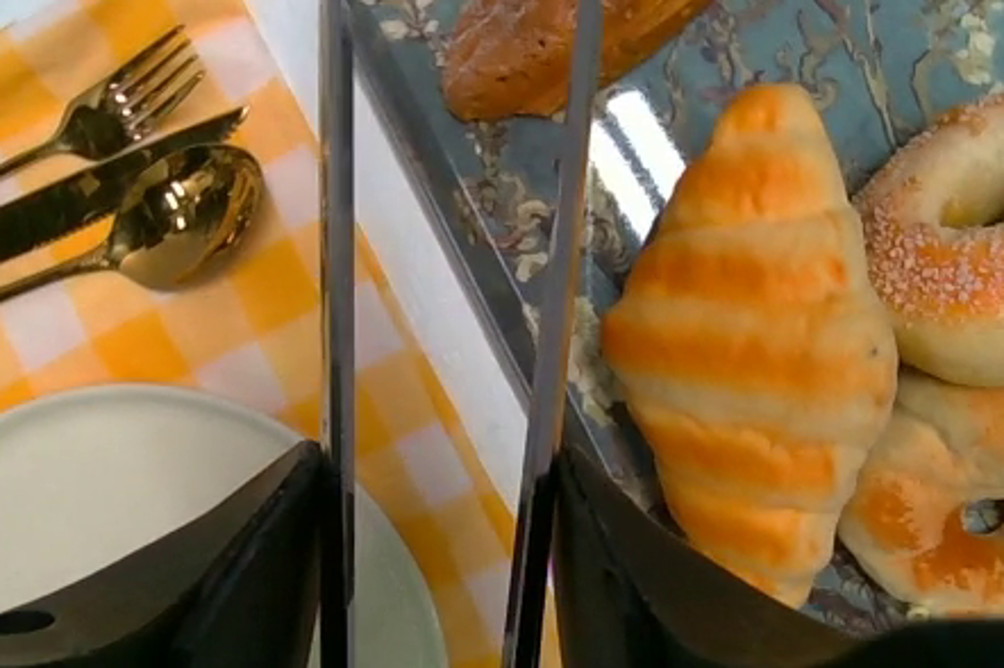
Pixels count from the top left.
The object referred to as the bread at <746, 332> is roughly 0.115 m long.
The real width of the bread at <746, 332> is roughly 0.069 m.
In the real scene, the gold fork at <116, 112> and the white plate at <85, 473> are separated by 0.123 m, point to point.
